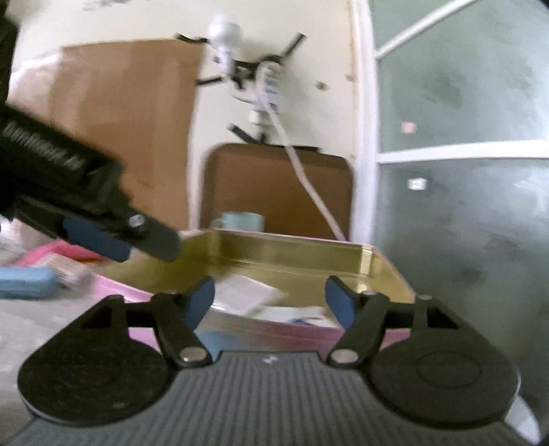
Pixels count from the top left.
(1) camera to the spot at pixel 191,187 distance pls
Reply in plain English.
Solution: Roughly 0.557m.
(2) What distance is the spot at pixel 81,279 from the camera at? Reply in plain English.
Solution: Close to 0.313m.
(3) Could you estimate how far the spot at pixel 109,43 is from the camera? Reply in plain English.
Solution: I'd say 0.438m.
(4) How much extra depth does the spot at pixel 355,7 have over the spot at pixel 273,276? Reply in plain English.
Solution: 0.108m behind.
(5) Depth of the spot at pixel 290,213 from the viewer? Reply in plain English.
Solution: 0.577m, roughly.
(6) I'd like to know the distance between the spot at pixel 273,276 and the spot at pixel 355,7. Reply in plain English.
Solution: The distance is about 0.772m.
